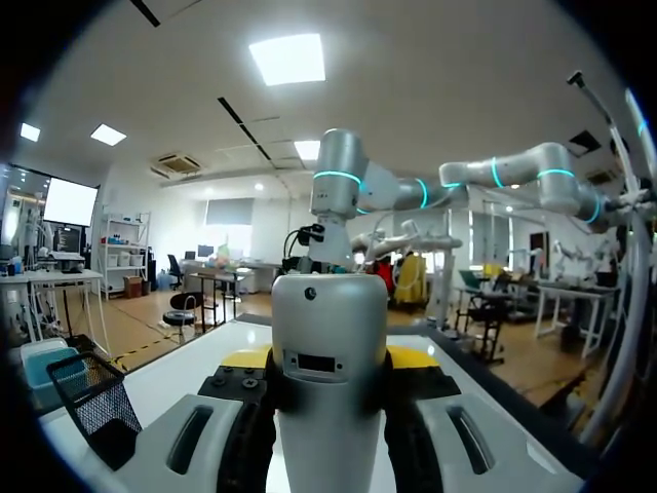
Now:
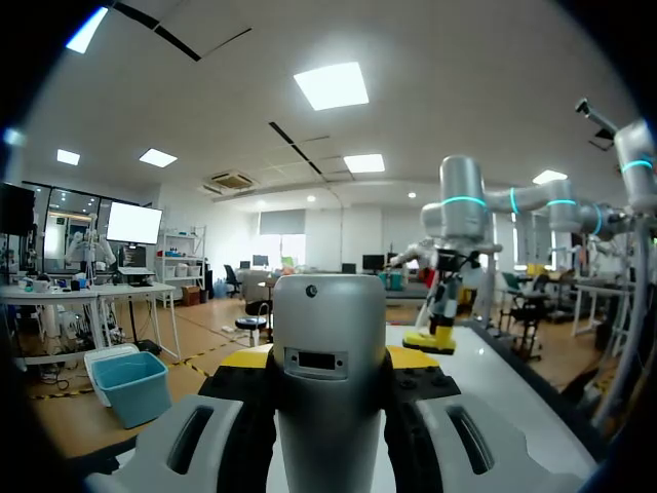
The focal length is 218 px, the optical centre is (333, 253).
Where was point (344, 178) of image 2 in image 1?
[294, 165]
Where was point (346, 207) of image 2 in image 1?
[294, 198]
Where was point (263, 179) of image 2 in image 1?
[210, 163]
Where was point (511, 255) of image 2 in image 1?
[467, 255]
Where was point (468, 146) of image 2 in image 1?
[430, 138]
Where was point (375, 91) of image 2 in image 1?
[334, 69]
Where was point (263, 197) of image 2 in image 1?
[211, 184]
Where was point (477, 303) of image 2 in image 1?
[432, 302]
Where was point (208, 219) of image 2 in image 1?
[155, 205]
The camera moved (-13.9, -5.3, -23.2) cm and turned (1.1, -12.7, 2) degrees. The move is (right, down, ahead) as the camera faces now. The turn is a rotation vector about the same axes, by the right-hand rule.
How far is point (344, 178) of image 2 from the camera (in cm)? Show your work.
Match in image 1: (294, 165)
Lens distortion: small
With the camera's turn undone = (294, 165) rotated by (-1.1, 12.7, -2) degrees = (340, 172)
Parallax in y = 172 - 178 = -6 px, too small to triangulate
Depth ~ 401.9 cm
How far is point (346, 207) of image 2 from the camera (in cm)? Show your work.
Match in image 1: (294, 198)
Lens distortion: small
With the camera's turn undone = (294, 198) rotated by (-1.1, 12.7, -2) degrees = (341, 204)
Parallax in x = 341 - 346 = -5 px, too small to triangulate
Depth ~ 535.2 cm
